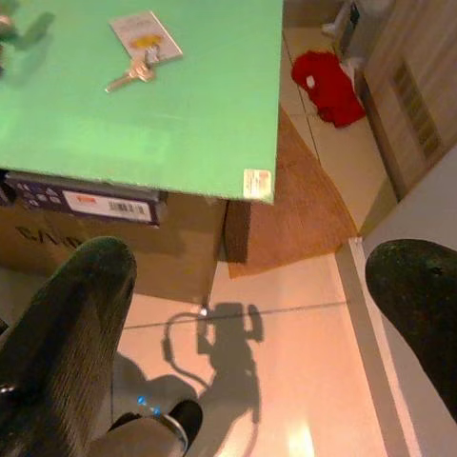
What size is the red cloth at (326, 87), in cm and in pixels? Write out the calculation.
Actual size ≈ 23.3 cm
Opposite edges: (306, 53), (349, 124)
Apparent size = √((349 - 306)² + (124 - 53)²) = 83 px
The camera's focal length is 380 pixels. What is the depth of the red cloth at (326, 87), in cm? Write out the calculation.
Distance from the camera = focal length · actual size / apparent size = 380 · 23.3 / 83 = 106.7 cm
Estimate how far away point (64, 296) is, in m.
0.071
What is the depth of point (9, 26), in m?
0.386
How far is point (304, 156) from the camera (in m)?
0.968
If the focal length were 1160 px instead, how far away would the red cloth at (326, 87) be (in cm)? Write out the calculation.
Distance from the camera = focal length · actual size / apparent size = 1160 · 23.3 / 83 = 325.6 cm
